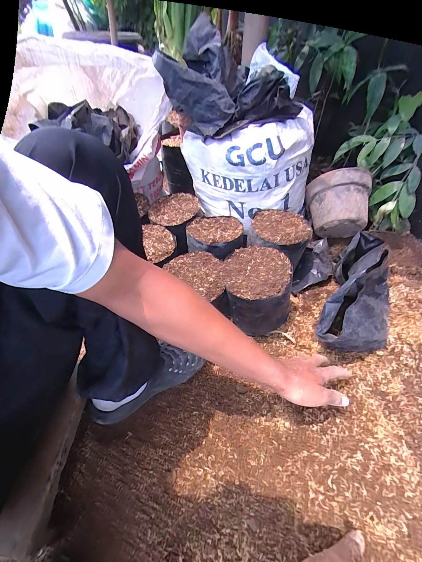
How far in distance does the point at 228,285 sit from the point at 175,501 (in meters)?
0.404

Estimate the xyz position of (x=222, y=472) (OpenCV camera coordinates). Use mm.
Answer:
(21, 346, 427)

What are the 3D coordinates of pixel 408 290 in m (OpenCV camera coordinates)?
(0.538, 0.025, 0.645)

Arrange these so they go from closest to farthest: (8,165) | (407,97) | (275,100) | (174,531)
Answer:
1. (8,165)
2. (174,531)
3. (275,100)
4. (407,97)

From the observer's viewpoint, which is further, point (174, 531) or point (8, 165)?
point (174, 531)

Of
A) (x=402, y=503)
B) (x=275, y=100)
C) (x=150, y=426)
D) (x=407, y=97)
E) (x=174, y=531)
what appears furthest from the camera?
(x=407, y=97)

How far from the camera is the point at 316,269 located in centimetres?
65.5

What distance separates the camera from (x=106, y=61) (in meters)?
0.621

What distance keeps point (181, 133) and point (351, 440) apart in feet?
3.523

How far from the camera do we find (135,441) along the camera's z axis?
0.469m

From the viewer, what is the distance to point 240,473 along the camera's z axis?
1.421 feet

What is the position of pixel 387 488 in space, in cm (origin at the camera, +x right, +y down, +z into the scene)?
(24.2, 28.5, 32.5)

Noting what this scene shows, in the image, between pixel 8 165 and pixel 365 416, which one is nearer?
pixel 8 165

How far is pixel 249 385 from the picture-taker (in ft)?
1.739

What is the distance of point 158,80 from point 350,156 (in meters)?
0.697

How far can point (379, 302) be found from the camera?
50.7 cm

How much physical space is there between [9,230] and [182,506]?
499 millimetres

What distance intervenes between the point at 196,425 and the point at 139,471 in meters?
0.127

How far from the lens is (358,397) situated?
1.438 feet

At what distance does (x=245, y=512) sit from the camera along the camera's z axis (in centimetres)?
40.2

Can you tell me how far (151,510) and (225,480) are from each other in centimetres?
13.5

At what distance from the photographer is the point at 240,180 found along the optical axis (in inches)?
24.72
